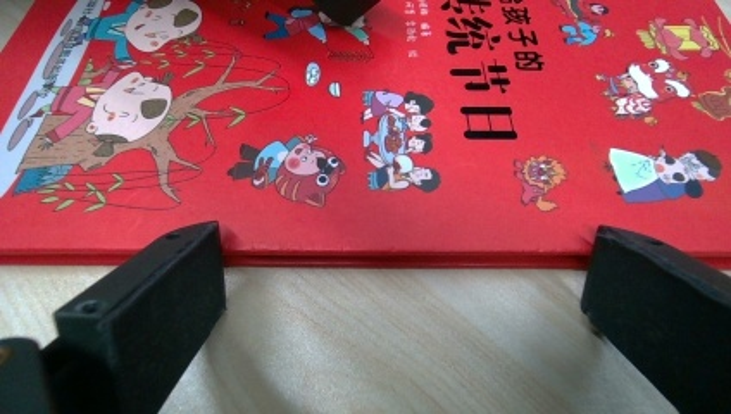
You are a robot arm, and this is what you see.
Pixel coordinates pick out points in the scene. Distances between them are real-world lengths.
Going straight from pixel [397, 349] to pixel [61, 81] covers 125 mm.
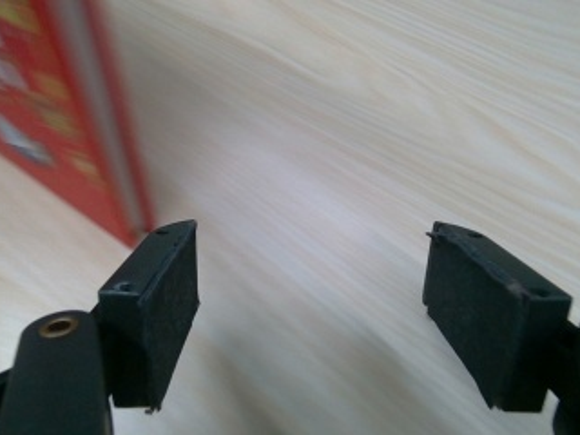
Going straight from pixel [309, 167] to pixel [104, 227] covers 78 mm.
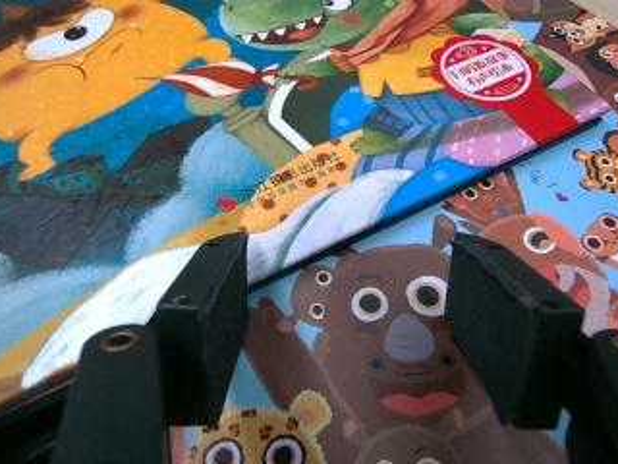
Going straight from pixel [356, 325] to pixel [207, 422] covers 50 mm.
